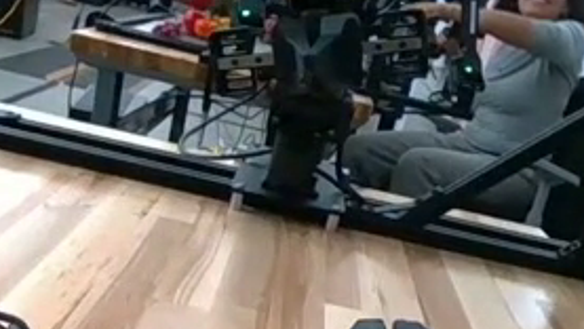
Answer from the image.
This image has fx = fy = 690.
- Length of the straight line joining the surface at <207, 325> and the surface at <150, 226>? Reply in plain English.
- Estimated: 6.9 inches.
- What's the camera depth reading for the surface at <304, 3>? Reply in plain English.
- Its depth is about 26.3 inches.
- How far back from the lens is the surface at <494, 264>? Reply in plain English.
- 29.4 inches.
